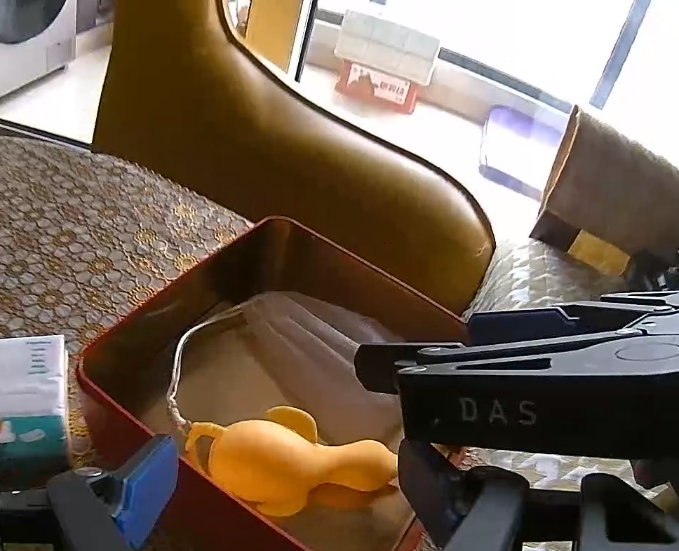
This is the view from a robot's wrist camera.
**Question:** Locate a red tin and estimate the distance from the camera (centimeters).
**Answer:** (x=168, y=308), 28 centimetres

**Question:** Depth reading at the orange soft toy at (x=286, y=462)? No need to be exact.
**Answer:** 24 centimetres.

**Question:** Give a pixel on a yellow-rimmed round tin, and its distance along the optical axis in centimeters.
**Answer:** Not found.

